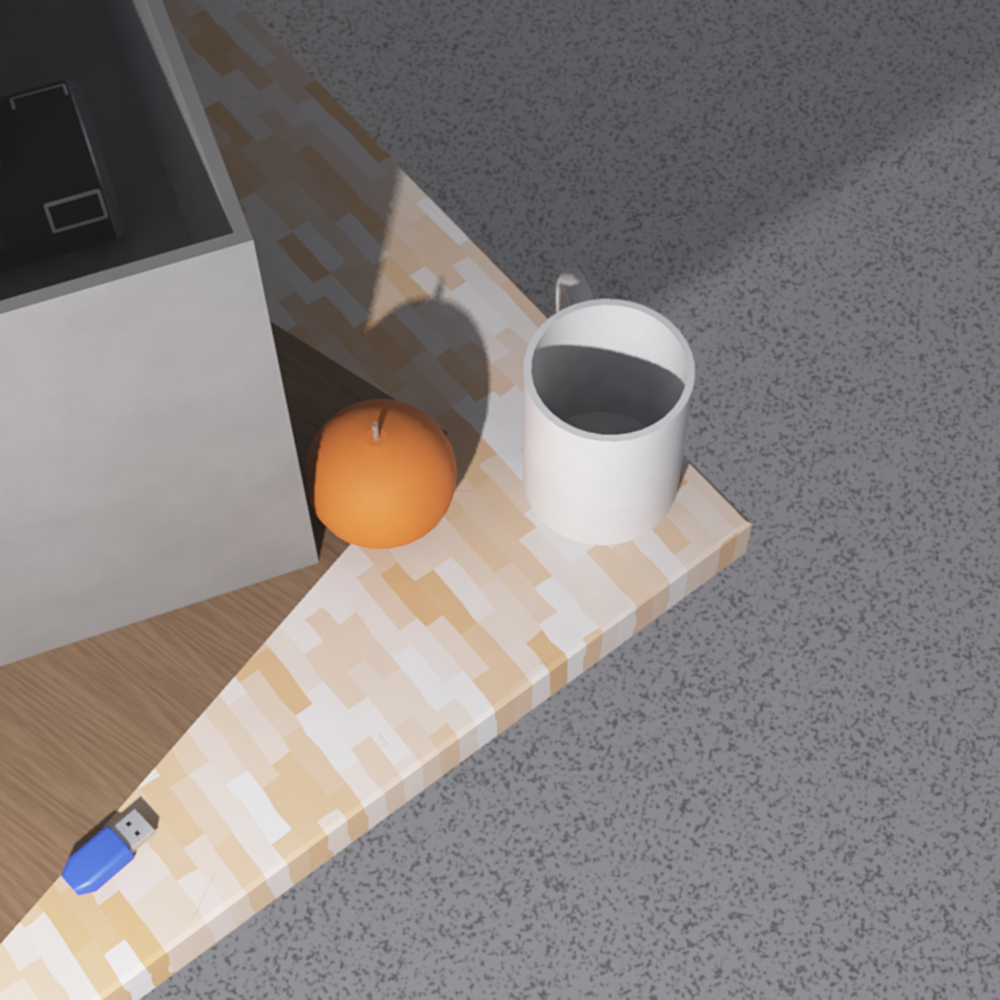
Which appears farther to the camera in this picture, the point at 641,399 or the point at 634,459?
the point at 641,399

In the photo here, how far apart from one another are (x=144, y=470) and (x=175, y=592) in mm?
96

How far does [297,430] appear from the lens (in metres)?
0.802

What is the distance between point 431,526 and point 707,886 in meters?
0.931

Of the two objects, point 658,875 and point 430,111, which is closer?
point 658,875

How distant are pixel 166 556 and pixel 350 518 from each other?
0.074 m

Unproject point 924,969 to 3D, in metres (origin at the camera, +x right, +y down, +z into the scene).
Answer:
(0.362, 0.401, 1.559)

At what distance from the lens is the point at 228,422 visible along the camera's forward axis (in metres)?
0.659

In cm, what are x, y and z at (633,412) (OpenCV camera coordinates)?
(5.8, -3.8, 79.5)

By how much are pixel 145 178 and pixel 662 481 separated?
0.303 m

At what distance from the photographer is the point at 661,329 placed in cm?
73.1

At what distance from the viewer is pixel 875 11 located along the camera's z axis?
210.6 centimetres

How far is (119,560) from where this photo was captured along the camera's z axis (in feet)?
2.334

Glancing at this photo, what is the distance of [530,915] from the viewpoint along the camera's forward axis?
1.584 metres

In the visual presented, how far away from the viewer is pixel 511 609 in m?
0.759

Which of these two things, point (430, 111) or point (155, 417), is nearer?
point (155, 417)

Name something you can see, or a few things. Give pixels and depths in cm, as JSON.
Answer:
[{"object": "plug", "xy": [106, 854], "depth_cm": 69.7}]

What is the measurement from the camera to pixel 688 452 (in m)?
1.815
